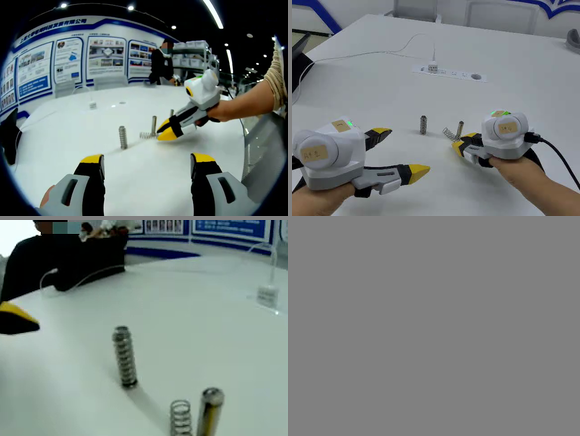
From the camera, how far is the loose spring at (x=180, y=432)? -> I'd estimate 135 mm.
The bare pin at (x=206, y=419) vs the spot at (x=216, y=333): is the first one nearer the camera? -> yes
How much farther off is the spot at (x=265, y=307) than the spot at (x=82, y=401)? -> 167 mm behind.
